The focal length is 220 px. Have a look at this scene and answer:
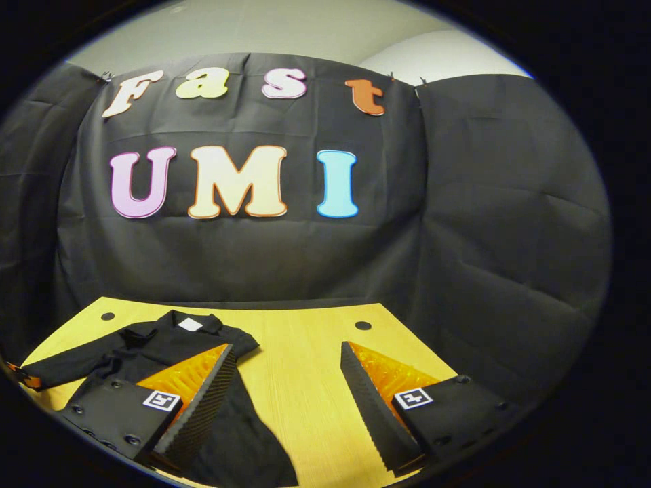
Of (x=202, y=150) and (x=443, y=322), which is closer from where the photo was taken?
(x=202, y=150)

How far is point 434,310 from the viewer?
2.959ft

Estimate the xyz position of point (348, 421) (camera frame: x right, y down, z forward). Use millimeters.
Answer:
(61, 336, 264)

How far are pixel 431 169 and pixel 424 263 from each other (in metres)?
0.491

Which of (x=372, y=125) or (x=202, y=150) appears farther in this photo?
(x=372, y=125)

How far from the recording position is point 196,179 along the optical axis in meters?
0.651

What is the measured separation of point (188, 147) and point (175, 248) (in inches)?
16.70

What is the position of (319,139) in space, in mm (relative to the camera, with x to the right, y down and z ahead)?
(-5, -462, 788)

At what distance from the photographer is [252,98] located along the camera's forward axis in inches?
27.09

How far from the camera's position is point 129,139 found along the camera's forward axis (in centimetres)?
52.5

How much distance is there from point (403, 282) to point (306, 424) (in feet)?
2.796

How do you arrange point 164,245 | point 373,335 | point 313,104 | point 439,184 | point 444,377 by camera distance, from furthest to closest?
point 439,184, point 313,104, point 164,245, point 373,335, point 444,377

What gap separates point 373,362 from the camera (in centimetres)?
11.1

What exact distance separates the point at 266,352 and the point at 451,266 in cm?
79.0

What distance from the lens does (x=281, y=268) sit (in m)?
0.795

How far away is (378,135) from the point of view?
0.858 m

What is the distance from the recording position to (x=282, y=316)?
632 mm

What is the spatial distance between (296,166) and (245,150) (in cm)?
19.4

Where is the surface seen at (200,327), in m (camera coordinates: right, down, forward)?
(-0.319, 0.245, 0.478)

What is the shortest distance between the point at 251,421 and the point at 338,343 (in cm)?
31.3

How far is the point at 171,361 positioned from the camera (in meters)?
0.316

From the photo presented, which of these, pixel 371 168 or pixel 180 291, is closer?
pixel 180 291

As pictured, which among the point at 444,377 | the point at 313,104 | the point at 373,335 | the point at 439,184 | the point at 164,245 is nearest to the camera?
the point at 444,377
